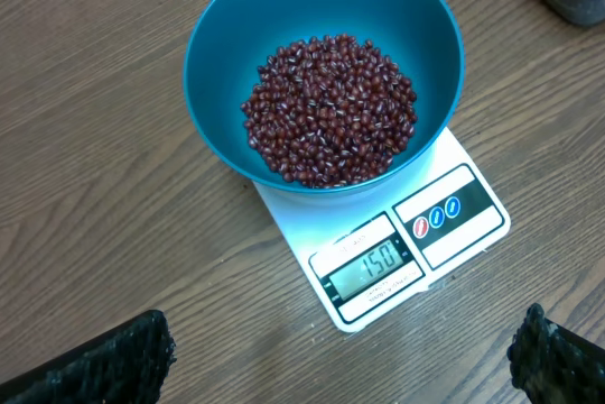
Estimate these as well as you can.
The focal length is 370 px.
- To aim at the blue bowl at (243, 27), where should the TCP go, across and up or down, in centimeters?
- 7.3 centimeters to the left and 7.1 centimeters up to line up with the blue bowl.
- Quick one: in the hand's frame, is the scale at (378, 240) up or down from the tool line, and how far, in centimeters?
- The up/down offset of the scale at (378, 240) from the tool axis, in the end effector's frame, is 7.0 centimeters down.
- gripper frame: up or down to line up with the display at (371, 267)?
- To aim directly at the display at (371, 267), the end effector must shift, in its own frame, down.
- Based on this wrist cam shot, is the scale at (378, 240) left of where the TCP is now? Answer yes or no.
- No
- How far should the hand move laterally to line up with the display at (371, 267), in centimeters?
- Just about 1.7 centimeters to the right.
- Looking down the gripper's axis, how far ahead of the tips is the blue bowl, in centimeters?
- 21.0 centimeters or so.
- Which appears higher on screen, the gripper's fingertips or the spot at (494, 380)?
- In the picture, the gripper's fingertips appear higher than the spot at (494, 380).
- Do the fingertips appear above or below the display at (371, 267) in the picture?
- In the picture, the fingertips are below the display at (371, 267).
